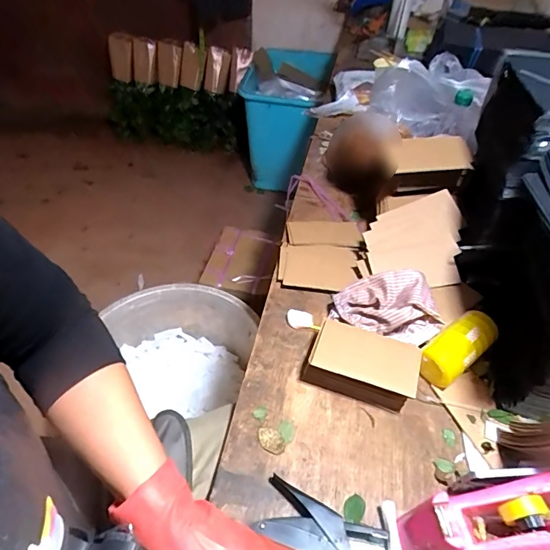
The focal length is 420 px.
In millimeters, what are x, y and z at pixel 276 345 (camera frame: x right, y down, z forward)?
(2, 111, 659)

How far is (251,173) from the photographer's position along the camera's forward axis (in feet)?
8.355

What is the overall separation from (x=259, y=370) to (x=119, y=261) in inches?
64.13

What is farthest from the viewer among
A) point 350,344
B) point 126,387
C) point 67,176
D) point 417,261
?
point 67,176

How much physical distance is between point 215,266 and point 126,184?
1253 millimetres

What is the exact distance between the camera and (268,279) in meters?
1.418

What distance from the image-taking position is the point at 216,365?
1.371 meters

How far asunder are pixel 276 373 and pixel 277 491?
0.532 ft

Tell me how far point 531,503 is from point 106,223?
7.275 ft

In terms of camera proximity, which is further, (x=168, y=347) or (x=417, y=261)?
(x=168, y=347)

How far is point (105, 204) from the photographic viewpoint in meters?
2.367

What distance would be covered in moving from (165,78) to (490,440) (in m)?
2.710

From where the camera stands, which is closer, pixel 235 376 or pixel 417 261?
pixel 417 261

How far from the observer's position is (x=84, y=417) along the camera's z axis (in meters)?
0.363

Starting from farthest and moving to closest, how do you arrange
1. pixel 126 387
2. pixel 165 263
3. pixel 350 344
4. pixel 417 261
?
pixel 165 263 > pixel 417 261 > pixel 350 344 > pixel 126 387

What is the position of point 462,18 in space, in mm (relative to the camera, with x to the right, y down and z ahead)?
(783, -1072, 1765)

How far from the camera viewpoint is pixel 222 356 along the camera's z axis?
1.384 m

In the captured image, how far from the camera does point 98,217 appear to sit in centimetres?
228.5

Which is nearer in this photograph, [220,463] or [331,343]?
[220,463]

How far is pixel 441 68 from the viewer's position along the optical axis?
3.542 feet

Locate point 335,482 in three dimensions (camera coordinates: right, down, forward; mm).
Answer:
(75, 255, 520)

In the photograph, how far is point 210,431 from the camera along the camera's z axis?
23.27 inches

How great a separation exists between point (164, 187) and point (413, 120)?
1.846 meters
